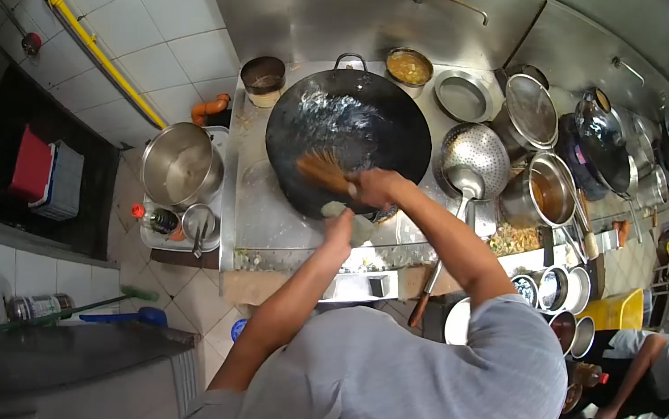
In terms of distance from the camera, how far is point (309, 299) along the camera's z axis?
46.9 cm

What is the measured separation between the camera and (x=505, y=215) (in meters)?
0.812

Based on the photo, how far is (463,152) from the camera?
32.27 inches

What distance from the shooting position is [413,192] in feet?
1.582

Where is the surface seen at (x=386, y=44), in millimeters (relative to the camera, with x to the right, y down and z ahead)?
(229, -688, 992)

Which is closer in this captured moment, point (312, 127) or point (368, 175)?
point (368, 175)

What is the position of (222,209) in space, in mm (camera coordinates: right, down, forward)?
(-344, 4, 801)

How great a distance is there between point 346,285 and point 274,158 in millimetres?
396

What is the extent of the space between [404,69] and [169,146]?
0.862 meters

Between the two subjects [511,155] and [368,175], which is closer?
[368,175]

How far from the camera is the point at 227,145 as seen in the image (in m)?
0.858

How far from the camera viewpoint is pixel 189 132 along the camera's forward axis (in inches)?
31.27

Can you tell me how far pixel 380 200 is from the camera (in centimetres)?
51.9

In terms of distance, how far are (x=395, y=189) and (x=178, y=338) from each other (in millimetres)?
1483

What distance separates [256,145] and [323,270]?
21.87 inches

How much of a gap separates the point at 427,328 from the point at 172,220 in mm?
1017

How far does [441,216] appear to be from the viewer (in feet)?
1.445

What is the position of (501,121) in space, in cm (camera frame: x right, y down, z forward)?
(57.3, -28.5, 77.1)

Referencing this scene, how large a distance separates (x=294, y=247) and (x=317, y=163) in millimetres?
268

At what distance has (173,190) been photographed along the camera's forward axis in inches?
34.41

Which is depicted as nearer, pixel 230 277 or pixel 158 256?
pixel 230 277

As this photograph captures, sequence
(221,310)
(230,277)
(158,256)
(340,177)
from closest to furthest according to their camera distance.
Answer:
(340,177), (230,277), (158,256), (221,310)

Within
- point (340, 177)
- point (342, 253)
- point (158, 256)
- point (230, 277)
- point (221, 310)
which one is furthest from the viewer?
point (221, 310)
